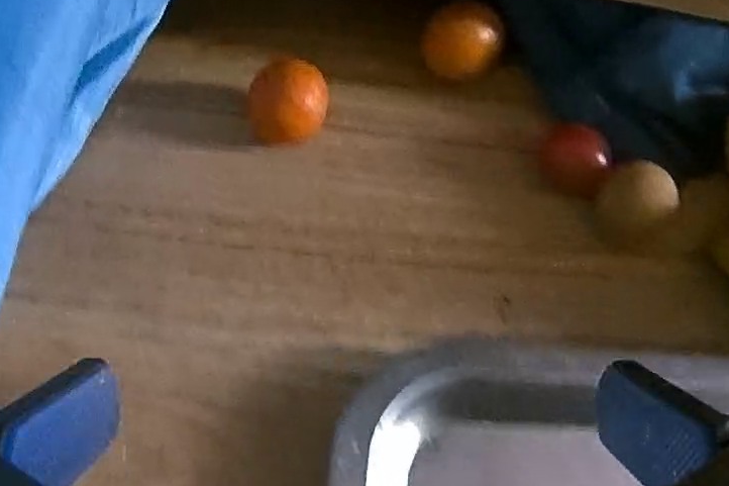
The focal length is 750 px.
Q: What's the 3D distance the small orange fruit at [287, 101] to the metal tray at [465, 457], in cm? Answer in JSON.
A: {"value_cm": 15.9}
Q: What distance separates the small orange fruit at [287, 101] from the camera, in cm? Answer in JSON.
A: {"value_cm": 30.9}
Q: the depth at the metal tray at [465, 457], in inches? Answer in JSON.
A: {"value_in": 9.5}
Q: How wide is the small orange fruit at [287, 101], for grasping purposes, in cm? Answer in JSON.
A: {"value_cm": 3.4}
